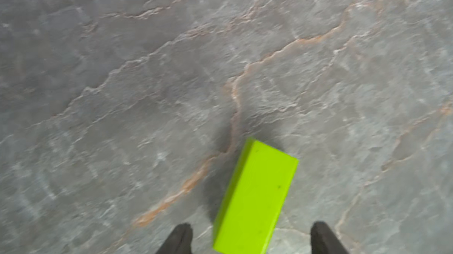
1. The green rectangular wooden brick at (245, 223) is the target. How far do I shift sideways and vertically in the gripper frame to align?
1 mm to the left; 37 mm down
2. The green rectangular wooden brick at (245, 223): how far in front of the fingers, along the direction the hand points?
~34 mm
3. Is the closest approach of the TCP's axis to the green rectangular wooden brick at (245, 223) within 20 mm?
No
